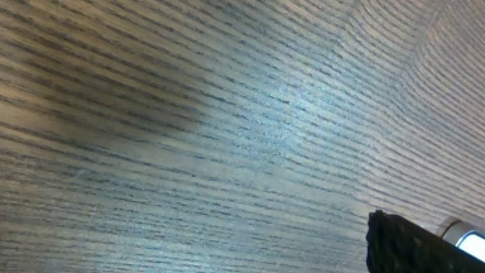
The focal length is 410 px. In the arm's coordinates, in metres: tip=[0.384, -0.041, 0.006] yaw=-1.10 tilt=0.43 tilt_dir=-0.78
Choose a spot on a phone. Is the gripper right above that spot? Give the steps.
Phone: pixel (469, 239)
Going straight down, the gripper lands at: (147, 182)
Gap right in the image ≈ 0.159 m
Gap up in the image ≈ -0.067 m
Image right, in the arm's axes = (cos(yaw), sin(yaw)) = (cos(-1.10), sin(-1.10)) = (0.454, -0.891)
Image up, in the arm's axes = (-sin(yaw), cos(yaw)) = (0.891, 0.454)
Move = gap right * image right + gap up * image up = 0.159 * (0.454, -0.891) + (-0.067) * (0.891, 0.454) = (0.012, -0.172) m
Target = tip + move = (0.384, -0.041) + (0.012, -0.172) = (0.396, -0.213) m
Length of the move = sqrt(0.012^2 + (-0.172)^2) = 0.172 m
Lined up (within 0.02 m)? 0.172 >= 0.02, so no
